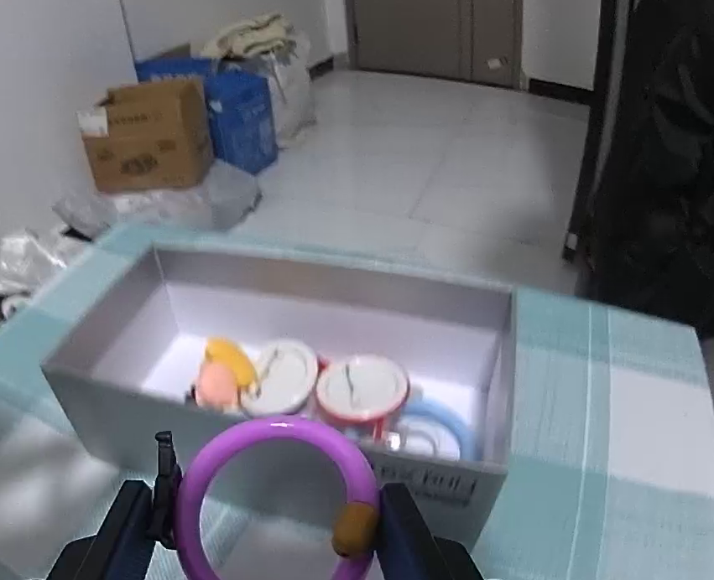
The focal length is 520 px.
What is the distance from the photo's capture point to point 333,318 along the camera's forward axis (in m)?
0.251

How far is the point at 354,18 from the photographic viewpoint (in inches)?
91.05

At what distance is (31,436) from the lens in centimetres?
22.2

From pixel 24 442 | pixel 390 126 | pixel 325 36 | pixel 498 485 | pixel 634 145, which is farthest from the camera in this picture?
pixel 325 36

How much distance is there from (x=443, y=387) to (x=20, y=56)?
1.123 metres

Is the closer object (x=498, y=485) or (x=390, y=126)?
(x=498, y=485)

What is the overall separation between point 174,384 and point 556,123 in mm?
2024

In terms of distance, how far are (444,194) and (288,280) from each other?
46.15 inches

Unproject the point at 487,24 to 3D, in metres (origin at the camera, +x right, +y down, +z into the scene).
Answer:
(0.638, -1.222, 2.111)

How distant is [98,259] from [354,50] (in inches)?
93.96

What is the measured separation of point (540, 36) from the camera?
2057 millimetres

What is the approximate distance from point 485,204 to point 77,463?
1238mm

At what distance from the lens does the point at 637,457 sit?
216 mm

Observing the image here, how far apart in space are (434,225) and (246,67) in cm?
70.0

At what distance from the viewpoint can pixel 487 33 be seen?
2.142 m

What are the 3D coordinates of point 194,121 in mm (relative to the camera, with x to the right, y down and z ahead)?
(-348, -385, 1077)

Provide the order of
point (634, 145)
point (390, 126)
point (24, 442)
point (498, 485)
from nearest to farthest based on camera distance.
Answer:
point (498, 485) < point (24, 442) < point (634, 145) < point (390, 126)

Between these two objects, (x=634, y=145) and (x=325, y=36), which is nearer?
(x=634, y=145)

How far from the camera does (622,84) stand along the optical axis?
49.6 centimetres

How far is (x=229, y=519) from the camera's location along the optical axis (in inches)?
7.61

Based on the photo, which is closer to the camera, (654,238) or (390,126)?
(654,238)

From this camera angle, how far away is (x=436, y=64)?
7.618 ft

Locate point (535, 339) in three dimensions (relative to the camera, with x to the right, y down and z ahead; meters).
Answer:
(0.103, 0.026, 0.284)
